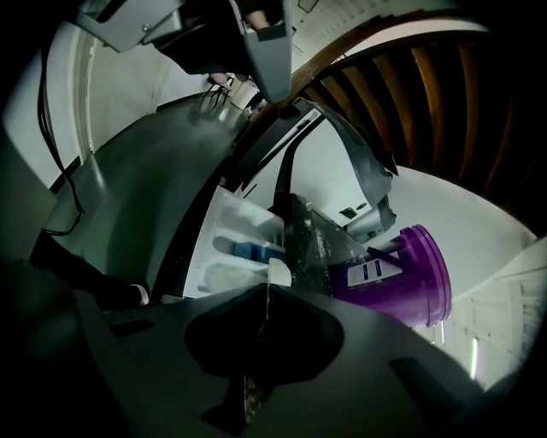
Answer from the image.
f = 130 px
Query: Estimate the true distance between point (363, 297) and point (309, 133). Answer in cm. Leave out the unit.
Result: 53.5
Query: What's the z-distance of point (374, 179) from the camera? Answer in cm. Leave out the unit.
Result: 37.1
Query: So how far away from us is point (204, 119) in this picture? Answer in cm. Leave out the unit.
Result: 162.4
Query: Give the depth of point (208, 289) relative to the camera. Answer in cm. Leave out the unit.
Result: 13.3
